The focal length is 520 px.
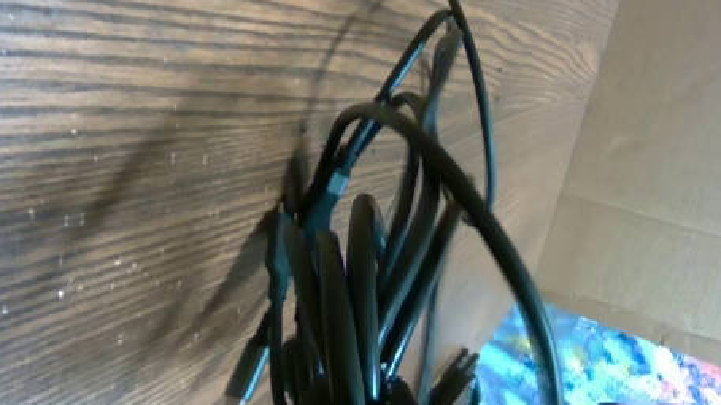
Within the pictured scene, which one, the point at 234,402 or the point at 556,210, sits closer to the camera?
the point at 234,402

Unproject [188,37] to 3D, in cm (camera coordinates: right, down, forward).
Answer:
(-4.8, -4.6, 14.6)

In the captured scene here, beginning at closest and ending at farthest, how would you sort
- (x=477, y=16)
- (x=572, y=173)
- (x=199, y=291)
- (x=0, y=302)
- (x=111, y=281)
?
1. (x=0, y=302)
2. (x=111, y=281)
3. (x=199, y=291)
4. (x=477, y=16)
5. (x=572, y=173)

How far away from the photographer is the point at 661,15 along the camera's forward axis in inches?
31.19

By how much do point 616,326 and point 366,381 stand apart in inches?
38.67

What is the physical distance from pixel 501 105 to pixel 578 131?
1.735 feet

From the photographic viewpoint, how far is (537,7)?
43.2 cm

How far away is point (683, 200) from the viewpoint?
0.826 metres

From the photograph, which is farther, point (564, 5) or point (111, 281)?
point (564, 5)

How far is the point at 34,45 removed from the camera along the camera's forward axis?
0.113 m

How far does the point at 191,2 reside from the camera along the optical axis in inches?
5.66

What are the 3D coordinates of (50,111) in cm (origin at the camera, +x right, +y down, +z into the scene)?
(-7.1, -2.1, 12.0)

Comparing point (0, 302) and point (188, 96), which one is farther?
point (188, 96)

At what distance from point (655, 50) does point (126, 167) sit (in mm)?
878

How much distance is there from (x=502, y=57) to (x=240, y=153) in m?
0.274

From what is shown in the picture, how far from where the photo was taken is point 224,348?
205mm

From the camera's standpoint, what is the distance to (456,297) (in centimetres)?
50.6

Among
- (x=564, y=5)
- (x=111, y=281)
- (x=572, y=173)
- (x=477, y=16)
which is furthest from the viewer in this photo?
(x=572, y=173)

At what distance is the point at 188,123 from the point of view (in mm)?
156

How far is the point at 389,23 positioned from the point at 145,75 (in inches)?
5.12

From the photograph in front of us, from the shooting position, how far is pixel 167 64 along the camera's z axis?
0.143m

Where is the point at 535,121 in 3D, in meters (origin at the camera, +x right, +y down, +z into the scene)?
(0.190, -0.087, 0.557)

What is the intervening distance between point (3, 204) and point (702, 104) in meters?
0.918
